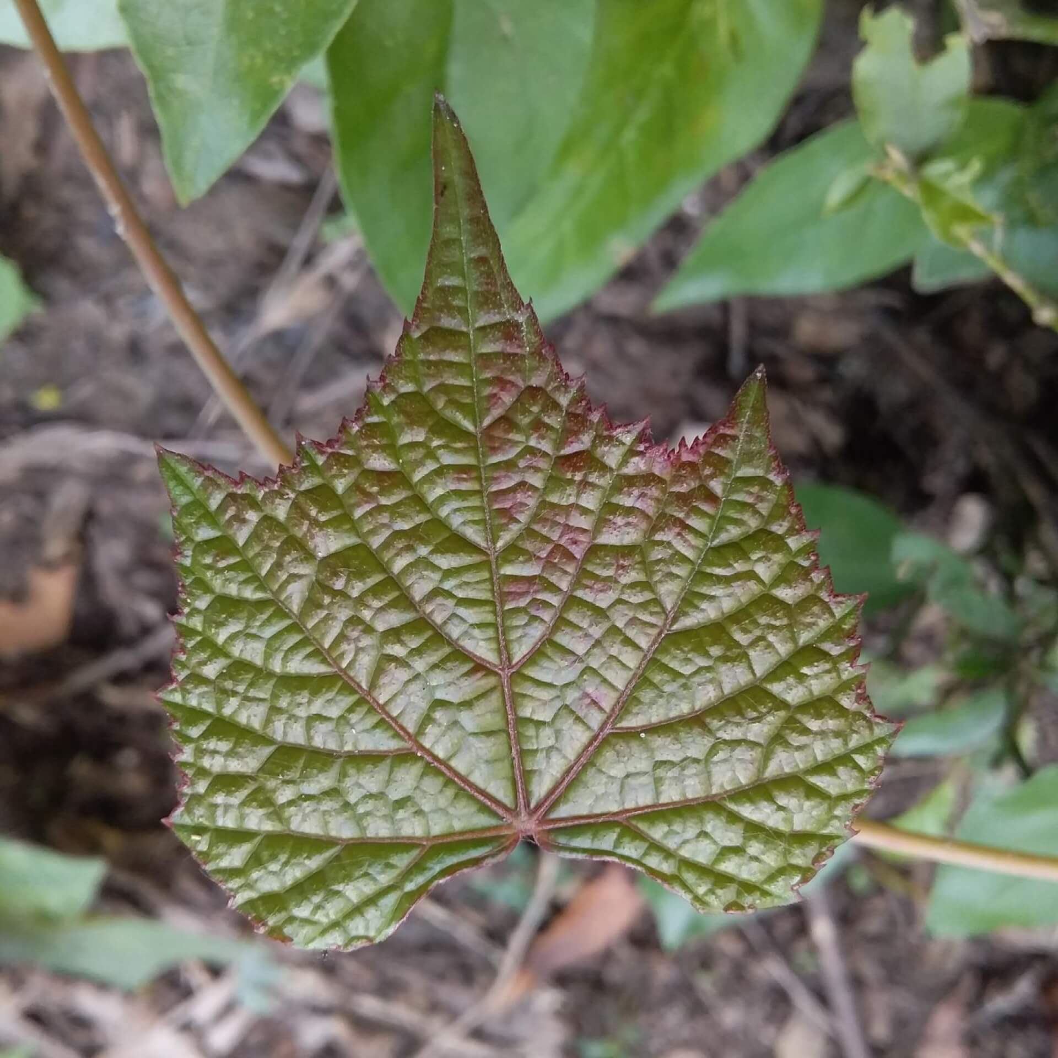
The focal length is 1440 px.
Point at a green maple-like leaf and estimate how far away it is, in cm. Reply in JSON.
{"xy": [503, 637], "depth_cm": 15.8}
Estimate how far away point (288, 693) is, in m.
0.158
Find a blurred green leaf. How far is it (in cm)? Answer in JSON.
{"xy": [803, 227], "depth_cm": 22.9}
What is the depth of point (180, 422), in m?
0.290
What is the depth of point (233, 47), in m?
0.168
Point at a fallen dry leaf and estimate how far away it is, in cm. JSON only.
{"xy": [582, 927], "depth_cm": 30.1}
